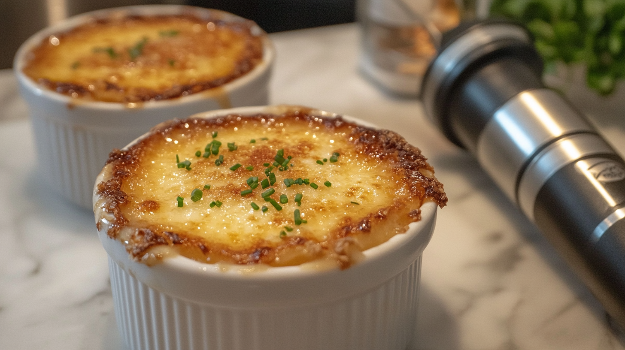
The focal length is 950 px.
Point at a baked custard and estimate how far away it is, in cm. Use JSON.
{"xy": [264, 189], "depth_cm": 26.9}
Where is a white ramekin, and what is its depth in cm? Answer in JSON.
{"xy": [116, 123], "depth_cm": 31.6}
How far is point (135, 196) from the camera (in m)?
0.27
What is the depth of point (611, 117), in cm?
38.5
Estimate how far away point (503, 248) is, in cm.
32.0
